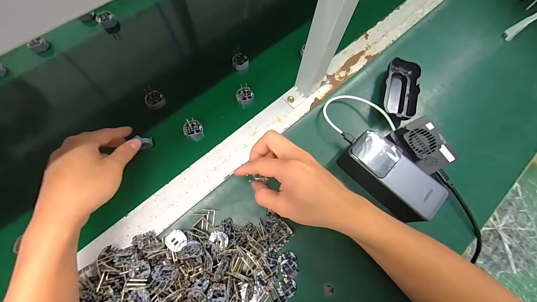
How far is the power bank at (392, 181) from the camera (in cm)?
32.3
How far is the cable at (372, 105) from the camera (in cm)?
36.4
